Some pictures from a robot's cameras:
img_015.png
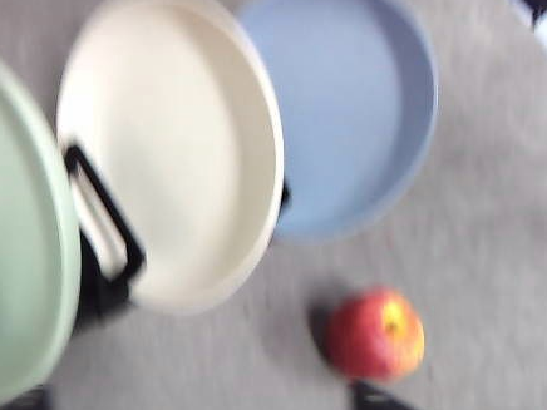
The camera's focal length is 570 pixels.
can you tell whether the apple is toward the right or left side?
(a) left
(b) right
(b) right
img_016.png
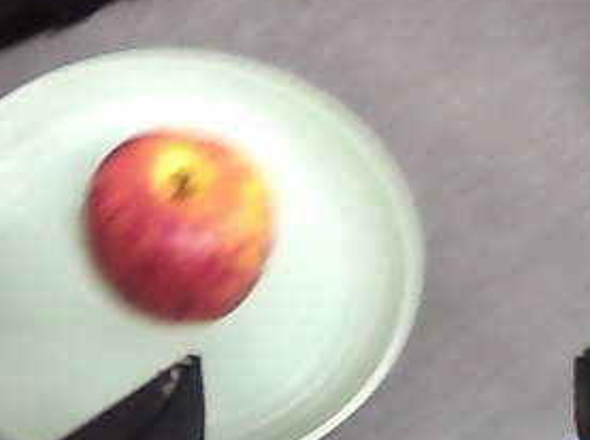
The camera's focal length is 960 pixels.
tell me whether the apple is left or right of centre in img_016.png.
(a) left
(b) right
(a) left
